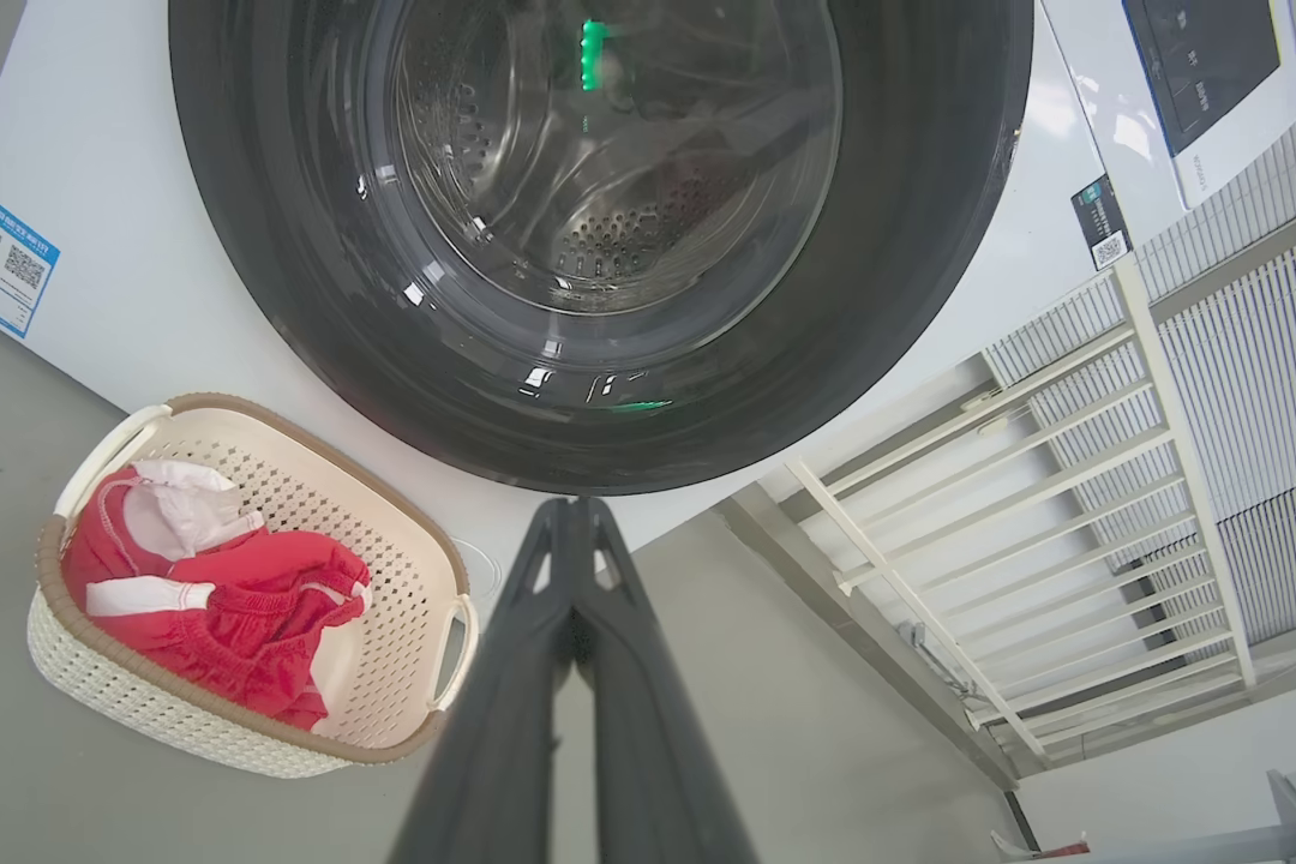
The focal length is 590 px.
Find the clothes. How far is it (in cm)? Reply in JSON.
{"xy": [223, 600], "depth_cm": 40.3}
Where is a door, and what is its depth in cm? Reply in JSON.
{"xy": [282, 288], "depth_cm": 40.3}
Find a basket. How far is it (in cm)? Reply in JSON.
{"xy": [162, 715], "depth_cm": 37.0}
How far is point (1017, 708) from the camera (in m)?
1.77
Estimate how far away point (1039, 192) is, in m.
0.34
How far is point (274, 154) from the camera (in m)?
0.37
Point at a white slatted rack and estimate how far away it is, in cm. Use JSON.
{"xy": [1063, 481], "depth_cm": 137.5}
